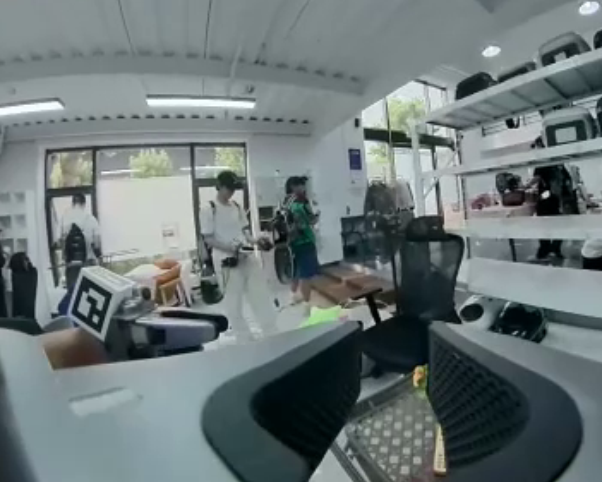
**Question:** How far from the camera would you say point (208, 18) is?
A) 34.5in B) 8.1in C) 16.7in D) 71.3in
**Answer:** D) 71.3in

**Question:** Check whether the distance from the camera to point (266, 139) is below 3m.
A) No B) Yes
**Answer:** A) No

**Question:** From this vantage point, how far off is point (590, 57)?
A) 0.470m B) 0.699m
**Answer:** A) 0.470m

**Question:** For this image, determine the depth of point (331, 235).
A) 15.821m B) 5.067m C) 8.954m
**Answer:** B) 5.067m

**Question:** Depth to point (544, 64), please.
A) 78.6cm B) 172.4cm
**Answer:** A) 78.6cm

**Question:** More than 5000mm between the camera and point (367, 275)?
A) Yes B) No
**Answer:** B) No

